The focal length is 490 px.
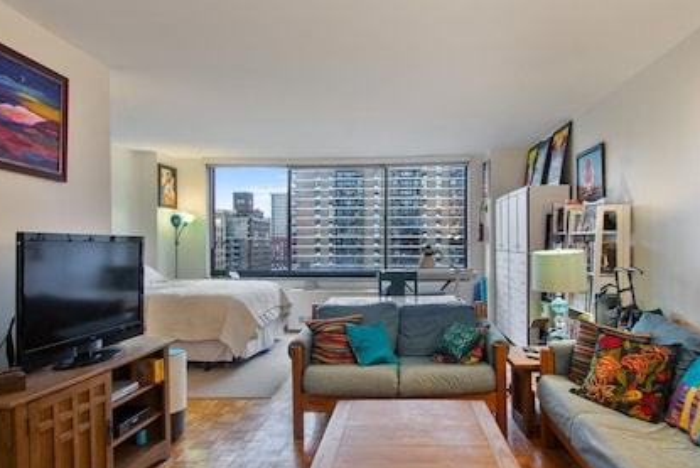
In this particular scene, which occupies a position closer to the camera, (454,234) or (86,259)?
(86,259)

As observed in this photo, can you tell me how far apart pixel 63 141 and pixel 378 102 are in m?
2.40

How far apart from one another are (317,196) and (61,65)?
187 inches

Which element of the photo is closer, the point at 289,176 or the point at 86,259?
the point at 86,259

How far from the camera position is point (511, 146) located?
6.26 meters

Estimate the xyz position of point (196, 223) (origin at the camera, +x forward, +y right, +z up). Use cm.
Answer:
(751, -225, 14)

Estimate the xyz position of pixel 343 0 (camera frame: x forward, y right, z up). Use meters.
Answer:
(2.51, -0.02, 1.16)

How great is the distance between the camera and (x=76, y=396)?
2230 millimetres

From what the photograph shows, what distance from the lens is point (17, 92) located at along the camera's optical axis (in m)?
2.73

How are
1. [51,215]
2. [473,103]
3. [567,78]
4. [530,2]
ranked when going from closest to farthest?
[530,2] → [51,215] → [567,78] → [473,103]

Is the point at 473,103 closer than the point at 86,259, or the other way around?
the point at 86,259

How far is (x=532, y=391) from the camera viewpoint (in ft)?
10.5

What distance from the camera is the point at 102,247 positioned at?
275 centimetres

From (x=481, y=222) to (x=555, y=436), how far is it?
4.41 meters

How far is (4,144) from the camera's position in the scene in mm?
2642

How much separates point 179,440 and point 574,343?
2598 millimetres

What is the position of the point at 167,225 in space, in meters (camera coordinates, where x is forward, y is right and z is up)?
(7.27, -2.58, 0.11)

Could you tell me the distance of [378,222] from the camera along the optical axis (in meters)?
7.53

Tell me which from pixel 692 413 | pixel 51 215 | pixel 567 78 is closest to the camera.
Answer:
pixel 692 413

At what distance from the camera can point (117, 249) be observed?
9.41ft

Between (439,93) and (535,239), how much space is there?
1720 millimetres

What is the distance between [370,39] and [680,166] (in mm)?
2051

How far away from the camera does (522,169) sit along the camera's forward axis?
631 cm
